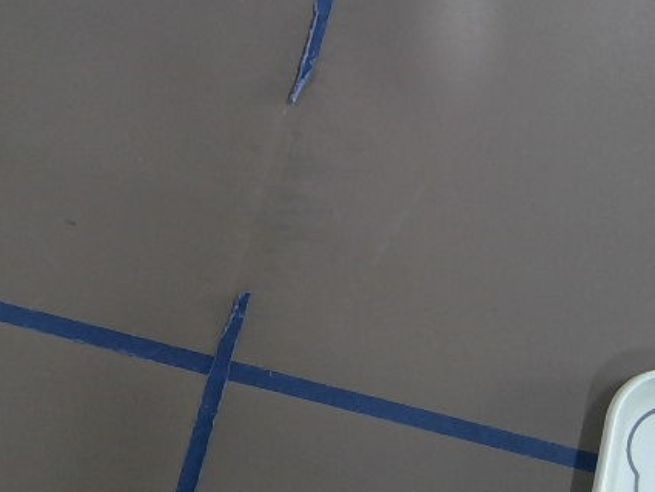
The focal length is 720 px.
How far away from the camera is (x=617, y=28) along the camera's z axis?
409 mm

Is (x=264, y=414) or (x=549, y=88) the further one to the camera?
(x=549, y=88)

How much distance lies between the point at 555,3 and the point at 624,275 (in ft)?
0.528

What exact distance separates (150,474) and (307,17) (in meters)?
0.255

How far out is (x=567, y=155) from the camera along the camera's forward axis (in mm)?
399

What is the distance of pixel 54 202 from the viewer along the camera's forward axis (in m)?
0.376

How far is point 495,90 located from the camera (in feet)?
1.310

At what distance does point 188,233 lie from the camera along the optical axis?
37.9 cm

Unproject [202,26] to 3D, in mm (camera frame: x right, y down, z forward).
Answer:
(-68, -120, 390)

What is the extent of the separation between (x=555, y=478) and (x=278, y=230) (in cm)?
19.6

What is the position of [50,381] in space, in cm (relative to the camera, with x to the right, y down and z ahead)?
(-13.9, 6.8, 36.8)

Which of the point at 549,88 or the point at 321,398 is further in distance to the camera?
the point at 549,88

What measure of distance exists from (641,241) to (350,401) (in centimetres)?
18.5

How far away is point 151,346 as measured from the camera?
373 millimetres

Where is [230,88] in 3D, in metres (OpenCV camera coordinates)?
(-0.053, -0.086, 0.388)

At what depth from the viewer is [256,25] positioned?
0.393 metres

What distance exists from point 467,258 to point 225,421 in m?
0.153

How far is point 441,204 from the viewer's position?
391 millimetres

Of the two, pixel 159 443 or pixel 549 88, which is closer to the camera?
pixel 159 443

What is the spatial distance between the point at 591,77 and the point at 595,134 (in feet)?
0.111

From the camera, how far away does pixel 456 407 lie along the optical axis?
38.1cm
